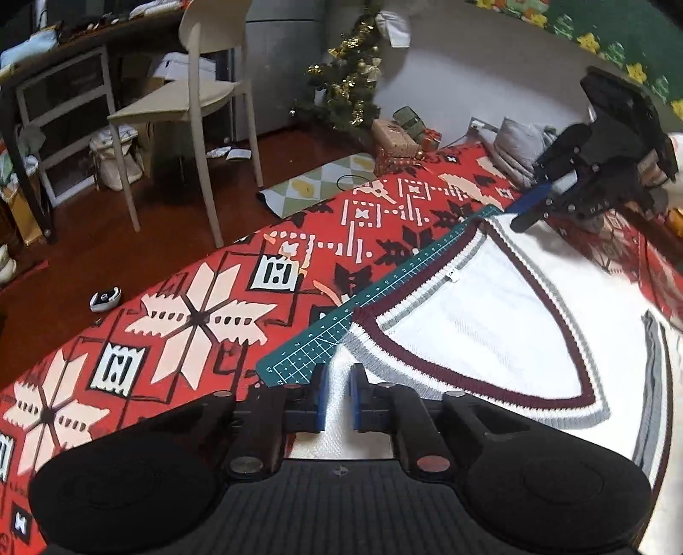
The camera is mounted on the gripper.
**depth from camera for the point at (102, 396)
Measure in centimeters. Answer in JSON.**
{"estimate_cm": 14.5}

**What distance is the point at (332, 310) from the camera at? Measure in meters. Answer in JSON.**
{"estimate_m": 0.208}

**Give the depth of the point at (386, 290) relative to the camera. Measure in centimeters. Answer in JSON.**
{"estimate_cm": 21.9}

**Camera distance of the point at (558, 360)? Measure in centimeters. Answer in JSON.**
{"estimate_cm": 19.1}

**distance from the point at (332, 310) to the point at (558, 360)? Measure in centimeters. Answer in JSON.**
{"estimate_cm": 17.1}

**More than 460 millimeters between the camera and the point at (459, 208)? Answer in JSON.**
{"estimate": false}

